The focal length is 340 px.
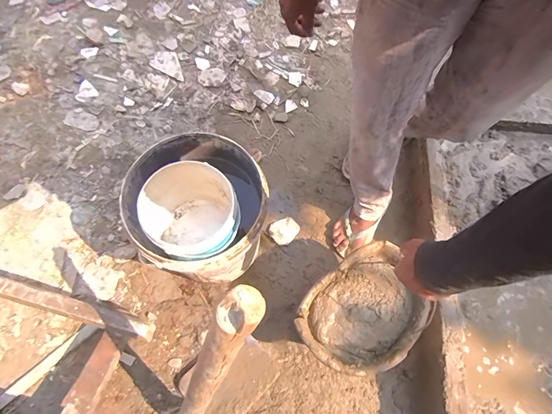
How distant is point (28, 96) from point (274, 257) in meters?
1.053

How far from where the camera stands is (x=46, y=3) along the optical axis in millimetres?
1366

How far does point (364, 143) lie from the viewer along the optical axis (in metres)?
0.698

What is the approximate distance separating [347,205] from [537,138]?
2.116ft

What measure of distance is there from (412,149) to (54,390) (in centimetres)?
122.6

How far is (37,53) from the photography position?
1279 millimetres

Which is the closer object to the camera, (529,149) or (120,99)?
(529,149)

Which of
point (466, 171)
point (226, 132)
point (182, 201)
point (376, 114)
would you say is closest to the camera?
point (376, 114)

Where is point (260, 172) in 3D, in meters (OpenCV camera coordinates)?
(-0.034, -0.078, 0.754)

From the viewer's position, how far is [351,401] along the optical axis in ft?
2.918

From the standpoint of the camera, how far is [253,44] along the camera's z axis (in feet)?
4.390

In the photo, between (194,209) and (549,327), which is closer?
(194,209)

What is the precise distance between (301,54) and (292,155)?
17.82 inches

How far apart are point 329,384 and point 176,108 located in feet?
3.349

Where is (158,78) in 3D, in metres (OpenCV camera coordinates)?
(-0.441, -0.482, 1.271)

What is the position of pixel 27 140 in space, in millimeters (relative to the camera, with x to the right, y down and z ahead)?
(-844, -225, 1148)

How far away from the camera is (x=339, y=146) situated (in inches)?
46.77

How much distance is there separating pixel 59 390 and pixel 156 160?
26.46 inches

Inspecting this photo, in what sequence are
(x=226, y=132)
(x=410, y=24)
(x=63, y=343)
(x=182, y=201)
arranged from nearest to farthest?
1. (x=410, y=24)
2. (x=182, y=201)
3. (x=63, y=343)
4. (x=226, y=132)

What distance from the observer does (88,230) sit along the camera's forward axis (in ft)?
3.436

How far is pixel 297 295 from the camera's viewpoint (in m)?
0.969

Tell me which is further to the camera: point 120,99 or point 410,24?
point 120,99

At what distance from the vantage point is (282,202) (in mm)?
1100
